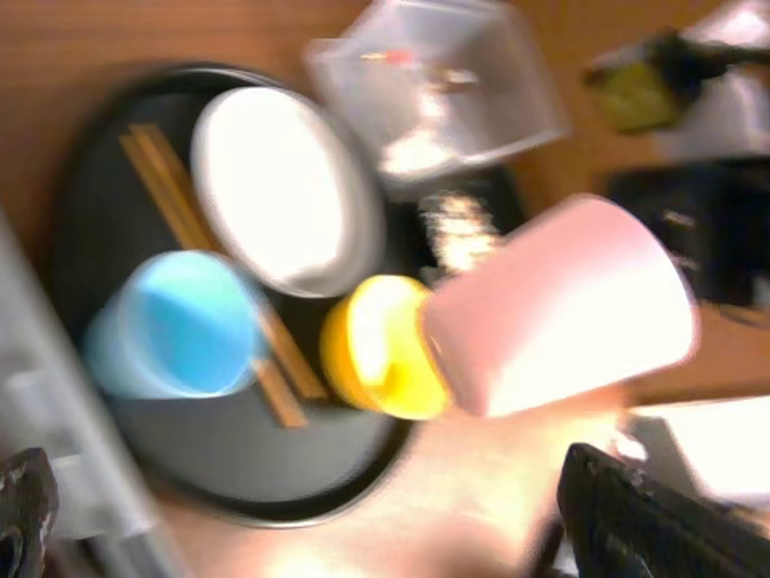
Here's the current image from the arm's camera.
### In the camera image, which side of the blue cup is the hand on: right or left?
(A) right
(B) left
A

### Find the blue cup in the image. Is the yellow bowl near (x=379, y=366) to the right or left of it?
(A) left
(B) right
B

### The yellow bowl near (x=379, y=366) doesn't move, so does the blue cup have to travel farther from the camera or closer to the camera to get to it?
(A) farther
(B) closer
A

